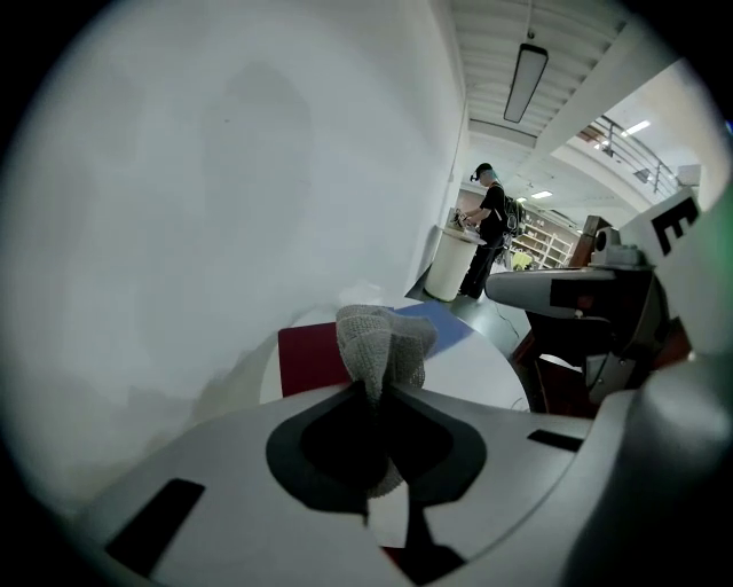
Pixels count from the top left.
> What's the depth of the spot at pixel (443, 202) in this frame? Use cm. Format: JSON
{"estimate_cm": 190}
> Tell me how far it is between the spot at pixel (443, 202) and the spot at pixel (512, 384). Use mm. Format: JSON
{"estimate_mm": 2201}
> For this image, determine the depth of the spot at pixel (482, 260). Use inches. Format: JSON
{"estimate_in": 77}
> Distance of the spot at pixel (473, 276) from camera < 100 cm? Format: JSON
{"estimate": false}
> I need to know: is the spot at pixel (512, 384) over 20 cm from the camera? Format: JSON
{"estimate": true}
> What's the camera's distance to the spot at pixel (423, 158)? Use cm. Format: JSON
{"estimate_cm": 83}
